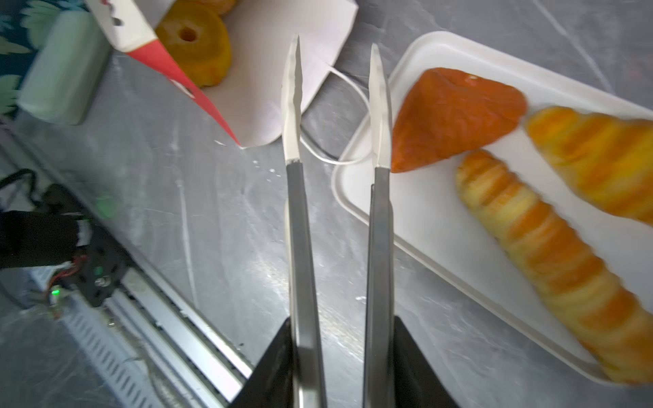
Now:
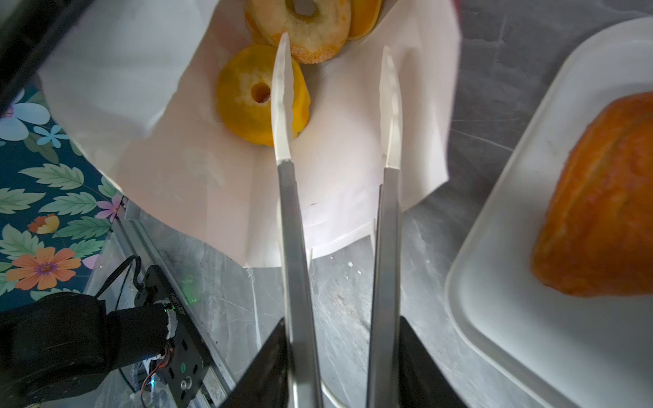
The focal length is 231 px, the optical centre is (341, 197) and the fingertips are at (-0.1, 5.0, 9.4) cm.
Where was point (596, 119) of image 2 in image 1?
[418, 80]
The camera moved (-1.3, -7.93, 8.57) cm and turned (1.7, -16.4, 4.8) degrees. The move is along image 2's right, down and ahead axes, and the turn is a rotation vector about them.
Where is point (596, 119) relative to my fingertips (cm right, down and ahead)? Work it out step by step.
Same point in image 1: (418, 80)
Lens distortion: small
With the camera's turn undone = (418, 80) rotated by (-1.7, 16.4, -4.8) degrees = (488, 62)
Parallax in x = 488 - 596 = -108 px
Pixels from centre = 488 - 341 = 147 px
Depth = (focal length × move right - pixels from centre × move ahead) / parallax = (231 × (-1.3) - 147 × 8.57) / (-108) = (-300.3 - 1259.79) / (-108) = -1560.09 / (-108) = 14.4 cm
Right of the camera ≈ 16.0 cm
Down from the camera ≈ -4.6 cm
Offset = (right, down, depth) - fingertips = (16.0, -4.6, 14.4) - (-0.1, 5.0, 9.4) = (16.1, -9.6, 5.0) cm
Between the fingers? no
